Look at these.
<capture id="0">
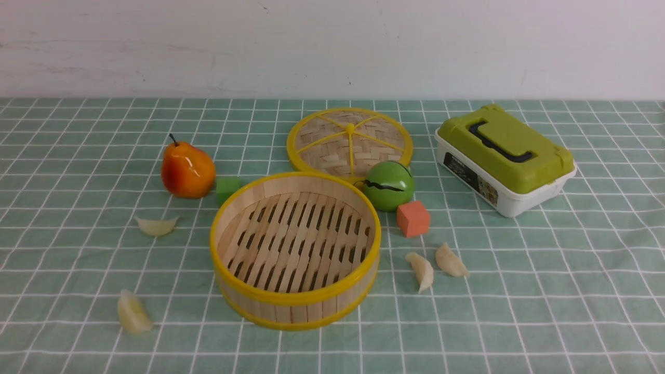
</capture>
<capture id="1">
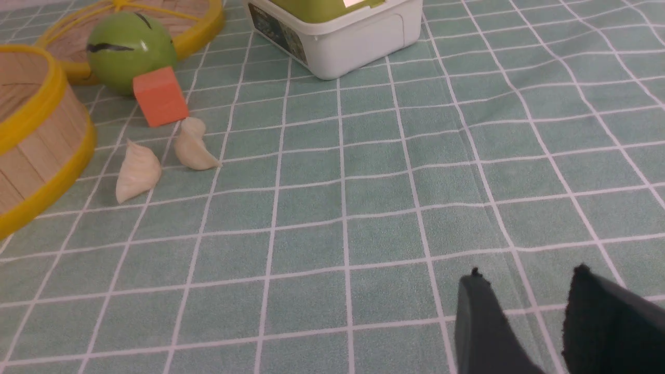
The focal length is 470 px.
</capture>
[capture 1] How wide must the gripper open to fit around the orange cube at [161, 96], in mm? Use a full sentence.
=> The physical width of the orange cube at [161, 96] comes out to 37 millimetres.
